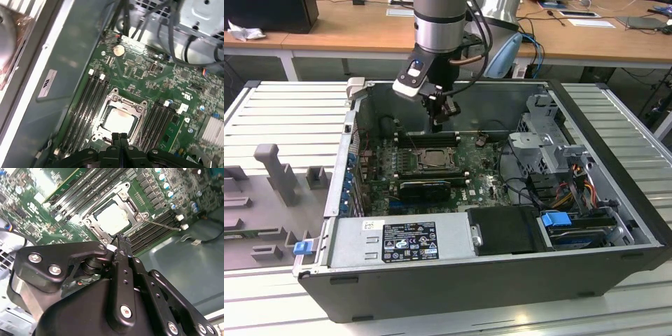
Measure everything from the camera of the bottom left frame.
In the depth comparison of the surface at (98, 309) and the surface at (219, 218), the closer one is the surface at (98, 309).
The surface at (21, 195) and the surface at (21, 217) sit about 35 mm from each other.
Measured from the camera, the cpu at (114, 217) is 220 mm away.
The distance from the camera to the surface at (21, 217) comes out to 224 mm.
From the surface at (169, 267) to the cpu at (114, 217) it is 115 mm.
